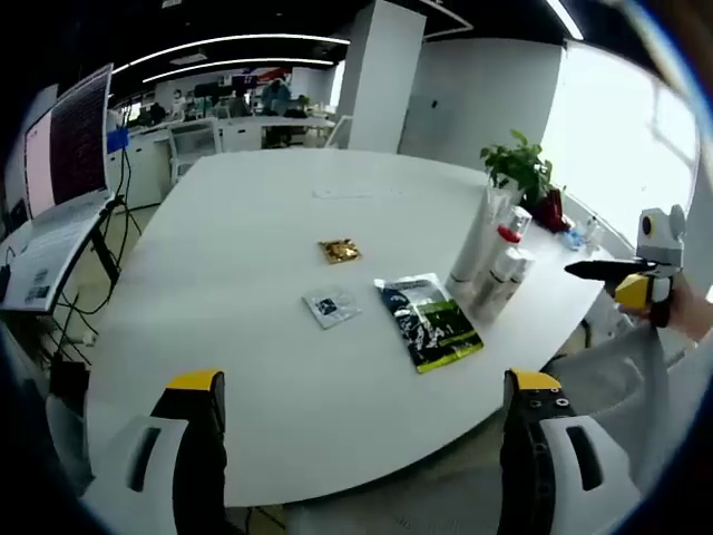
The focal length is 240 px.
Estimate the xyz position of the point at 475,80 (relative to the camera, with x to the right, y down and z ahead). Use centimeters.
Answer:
(145.2, -236.1, 202.4)

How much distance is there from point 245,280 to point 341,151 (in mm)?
969

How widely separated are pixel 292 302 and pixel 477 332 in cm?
27.4

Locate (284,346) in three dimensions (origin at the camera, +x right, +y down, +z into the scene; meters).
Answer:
(-0.090, 0.094, 0.255)

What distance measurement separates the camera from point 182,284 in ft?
0.941

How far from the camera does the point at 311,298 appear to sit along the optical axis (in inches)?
12.61

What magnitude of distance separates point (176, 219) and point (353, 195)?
46.9 centimetres

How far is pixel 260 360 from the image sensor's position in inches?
9.20

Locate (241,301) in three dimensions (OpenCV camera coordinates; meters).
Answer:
(-0.165, 0.048, 0.292)

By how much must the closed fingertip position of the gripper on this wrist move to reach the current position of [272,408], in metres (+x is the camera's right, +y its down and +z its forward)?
(-0.087, 0.094, 0.071)

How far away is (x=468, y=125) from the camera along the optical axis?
2380 mm

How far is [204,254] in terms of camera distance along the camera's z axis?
34.7cm

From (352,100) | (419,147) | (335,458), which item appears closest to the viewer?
(335,458)

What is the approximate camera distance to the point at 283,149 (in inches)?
38.56

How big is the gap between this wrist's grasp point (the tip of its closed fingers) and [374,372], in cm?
14.4

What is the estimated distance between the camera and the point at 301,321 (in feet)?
0.943

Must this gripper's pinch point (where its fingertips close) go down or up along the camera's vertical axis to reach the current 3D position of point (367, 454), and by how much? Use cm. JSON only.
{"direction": "down", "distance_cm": 13.1}

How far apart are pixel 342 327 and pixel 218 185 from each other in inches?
23.09

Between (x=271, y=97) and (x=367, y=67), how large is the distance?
1825 millimetres

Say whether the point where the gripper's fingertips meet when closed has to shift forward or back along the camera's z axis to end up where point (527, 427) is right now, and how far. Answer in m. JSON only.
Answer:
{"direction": "back", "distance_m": 0.079}

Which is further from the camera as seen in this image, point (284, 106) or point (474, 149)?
point (284, 106)

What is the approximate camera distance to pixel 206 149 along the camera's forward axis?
141.0 centimetres

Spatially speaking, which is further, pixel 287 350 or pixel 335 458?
pixel 287 350

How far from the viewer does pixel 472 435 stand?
20.0 cm

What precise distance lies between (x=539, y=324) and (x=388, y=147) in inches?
121.75

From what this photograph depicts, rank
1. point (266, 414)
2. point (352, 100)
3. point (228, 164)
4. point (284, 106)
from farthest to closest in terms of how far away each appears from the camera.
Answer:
point (284, 106) > point (352, 100) > point (228, 164) > point (266, 414)

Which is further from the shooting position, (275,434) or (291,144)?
(291,144)
